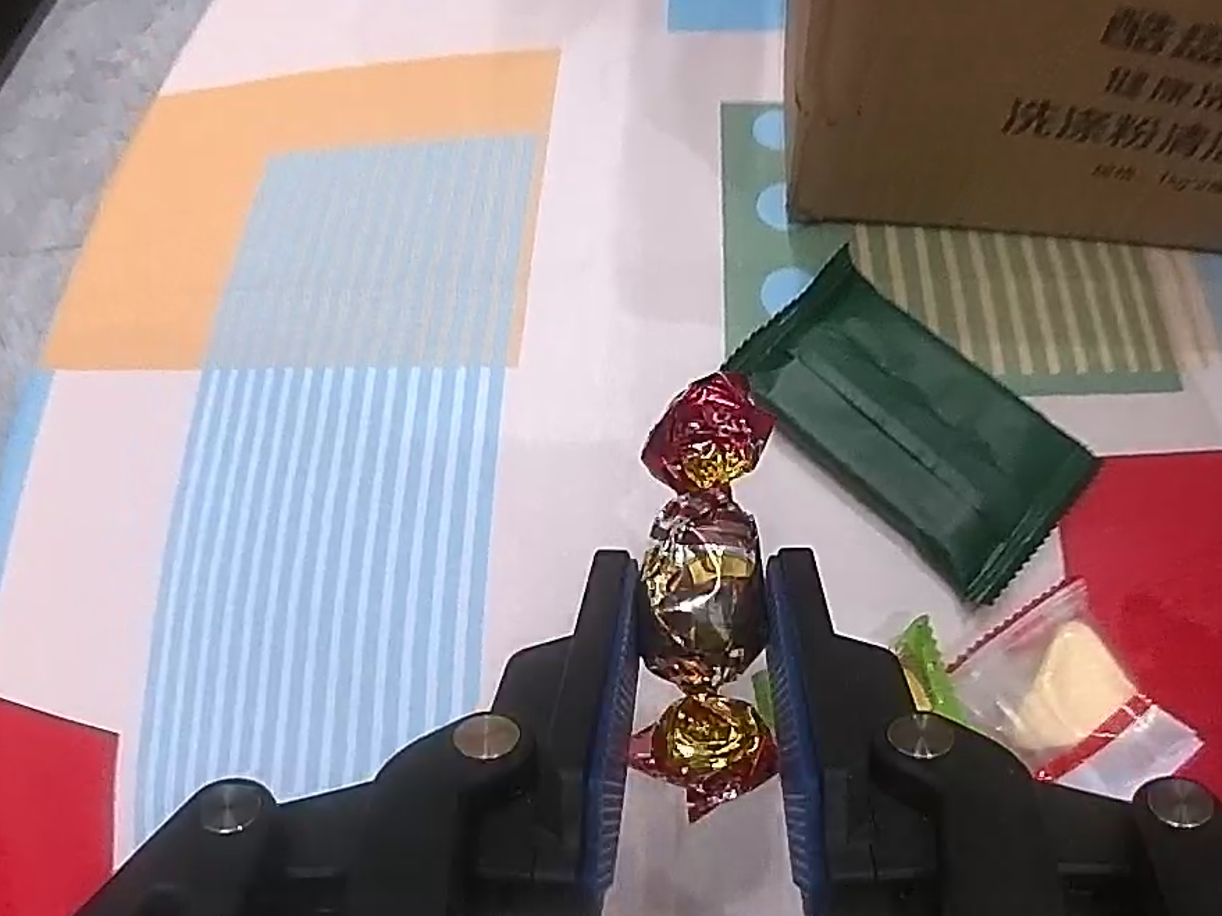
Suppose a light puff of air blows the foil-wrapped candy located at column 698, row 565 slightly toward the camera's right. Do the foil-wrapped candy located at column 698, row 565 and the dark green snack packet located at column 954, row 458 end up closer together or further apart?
closer together
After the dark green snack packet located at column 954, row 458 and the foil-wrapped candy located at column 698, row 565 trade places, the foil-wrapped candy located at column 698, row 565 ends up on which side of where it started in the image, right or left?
right
